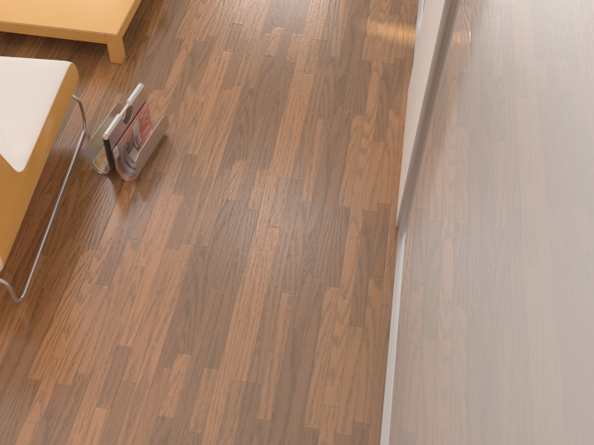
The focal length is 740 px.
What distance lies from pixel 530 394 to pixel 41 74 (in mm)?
2132

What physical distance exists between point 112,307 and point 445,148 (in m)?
1.21

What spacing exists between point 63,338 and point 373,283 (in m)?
0.96

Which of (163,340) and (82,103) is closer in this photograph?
(163,340)

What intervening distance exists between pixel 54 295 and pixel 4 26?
1.28 meters

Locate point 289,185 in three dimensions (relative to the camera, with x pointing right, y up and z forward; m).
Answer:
(-0.03, 0.13, 2.58)

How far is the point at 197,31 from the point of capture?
3.12 meters

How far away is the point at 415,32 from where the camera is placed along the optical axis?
10.3 ft

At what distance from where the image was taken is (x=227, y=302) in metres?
2.27

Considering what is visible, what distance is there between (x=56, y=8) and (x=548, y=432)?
2.84 m

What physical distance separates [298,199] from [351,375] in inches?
26.7

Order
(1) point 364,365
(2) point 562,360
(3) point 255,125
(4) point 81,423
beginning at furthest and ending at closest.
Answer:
(3) point 255,125 > (1) point 364,365 > (4) point 81,423 > (2) point 562,360

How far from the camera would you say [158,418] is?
80.0 inches

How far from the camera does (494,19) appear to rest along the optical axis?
3.61 feet

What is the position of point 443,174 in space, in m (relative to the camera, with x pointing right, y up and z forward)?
(0.29, 0.10, 1.49)

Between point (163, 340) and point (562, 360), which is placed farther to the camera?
point (163, 340)

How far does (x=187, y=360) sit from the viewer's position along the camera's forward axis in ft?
7.04

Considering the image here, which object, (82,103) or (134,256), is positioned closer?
(134,256)

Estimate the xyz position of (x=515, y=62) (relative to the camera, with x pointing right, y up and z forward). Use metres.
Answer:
(0.26, 0.19, 0.89)

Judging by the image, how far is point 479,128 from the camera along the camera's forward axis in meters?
1.10

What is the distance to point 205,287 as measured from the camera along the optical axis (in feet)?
7.56

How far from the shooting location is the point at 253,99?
285cm

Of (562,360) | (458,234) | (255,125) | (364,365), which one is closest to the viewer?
(562,360)
